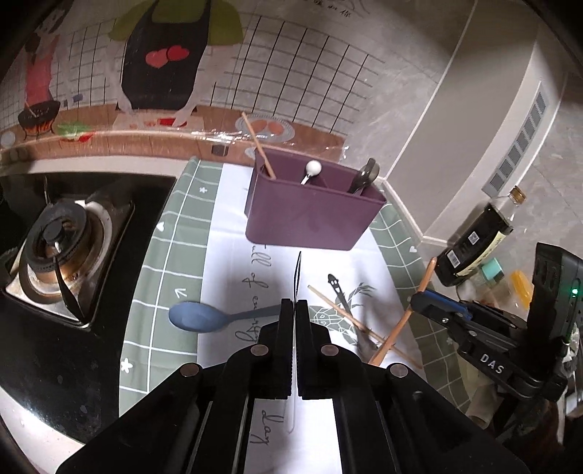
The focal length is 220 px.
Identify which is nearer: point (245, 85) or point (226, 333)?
point (226, 333)

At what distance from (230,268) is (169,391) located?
0.742 feet

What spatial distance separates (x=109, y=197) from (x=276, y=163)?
0.871 ft

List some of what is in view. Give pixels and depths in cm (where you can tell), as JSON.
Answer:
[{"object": "thin metal shovel-shaped spoon", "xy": [298, 269]}, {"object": "blue spoon", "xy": [196, 321], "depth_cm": 21.1}, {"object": "green checked mat", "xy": [160, 276], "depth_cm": 22.7}, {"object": "caddy", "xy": [313, 218], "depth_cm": 29.5}, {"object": "gas stove", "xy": [61, 240]}, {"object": "chopstick", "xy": [337, 307], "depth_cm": 28.3}]

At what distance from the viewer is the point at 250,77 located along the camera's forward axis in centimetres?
30.8

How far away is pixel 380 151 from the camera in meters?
0.46

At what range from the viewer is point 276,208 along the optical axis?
27.1 centimetres

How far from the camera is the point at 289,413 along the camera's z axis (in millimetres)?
179

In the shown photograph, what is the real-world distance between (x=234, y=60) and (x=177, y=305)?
0.39 meters

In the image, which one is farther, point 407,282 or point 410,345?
point 407,282

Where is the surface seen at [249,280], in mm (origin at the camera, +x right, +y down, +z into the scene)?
(-54, 42, 272)

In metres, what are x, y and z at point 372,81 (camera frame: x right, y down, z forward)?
(0.154, -0.319, 0.328)

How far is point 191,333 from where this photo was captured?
20.3cm

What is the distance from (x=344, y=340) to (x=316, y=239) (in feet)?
0.49

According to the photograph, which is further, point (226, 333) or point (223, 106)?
point (223, 106)

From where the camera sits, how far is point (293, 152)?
1.428 feet

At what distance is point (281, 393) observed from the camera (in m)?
0.06

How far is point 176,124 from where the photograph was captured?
1.139 ft
